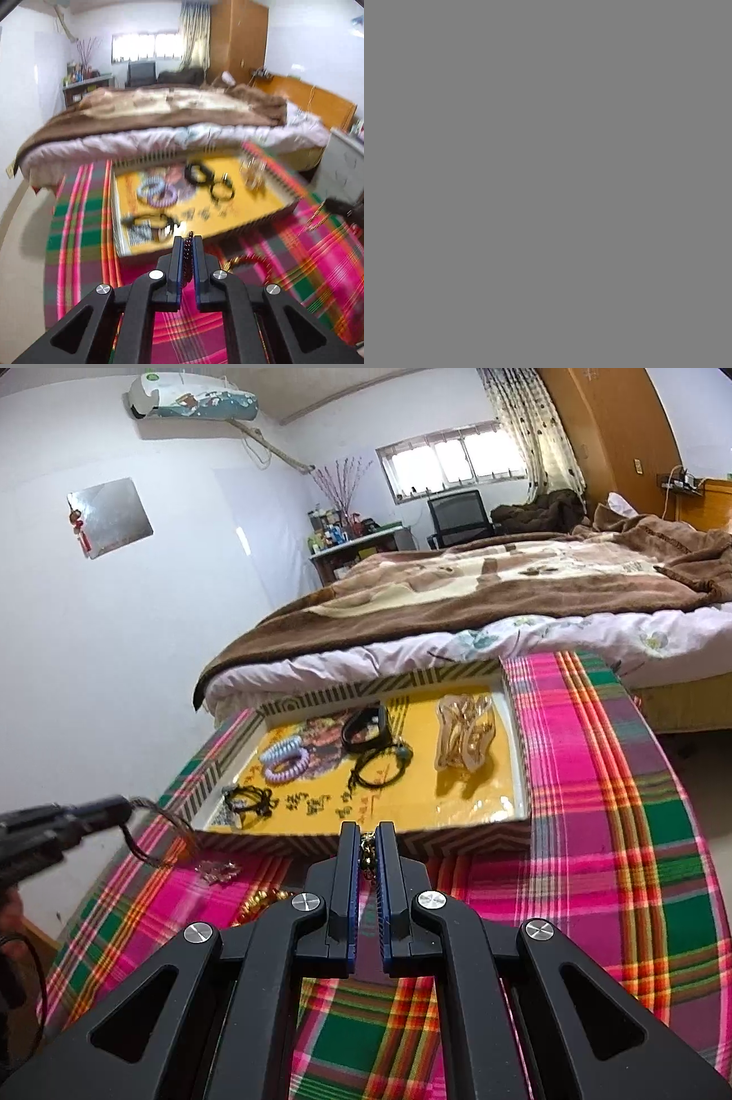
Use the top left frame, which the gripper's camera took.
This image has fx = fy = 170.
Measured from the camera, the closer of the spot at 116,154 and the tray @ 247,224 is the tray @ 247,224.
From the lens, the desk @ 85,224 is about 258 mm away.
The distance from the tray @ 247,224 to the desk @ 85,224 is 266 mm.
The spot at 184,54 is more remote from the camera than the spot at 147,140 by 1548 mm.
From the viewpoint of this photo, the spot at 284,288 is 173 mm away.
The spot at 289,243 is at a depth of 233 mm.
